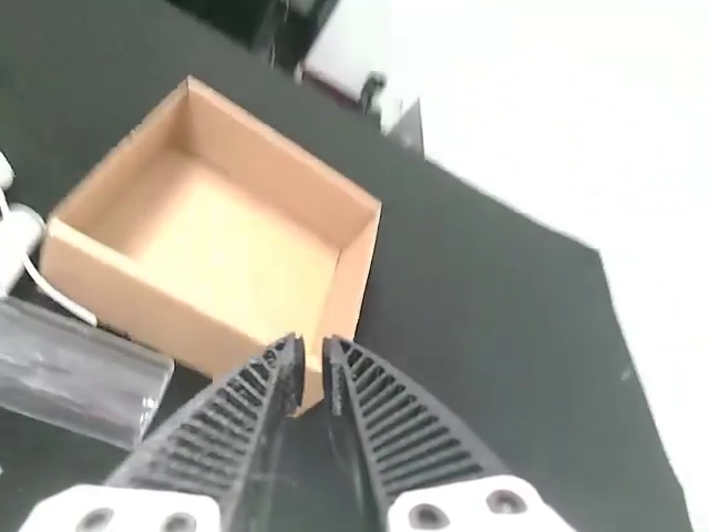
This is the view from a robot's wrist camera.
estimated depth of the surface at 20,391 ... 22.5 centimetres
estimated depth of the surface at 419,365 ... 36.2 centimetres
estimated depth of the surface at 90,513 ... 7.3 centimetres
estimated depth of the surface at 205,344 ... 25.7 centimetres
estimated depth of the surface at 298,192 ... 35.7 centimetres
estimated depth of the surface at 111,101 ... 33.6 centimetres
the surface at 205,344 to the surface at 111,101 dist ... 18.8 centimetres
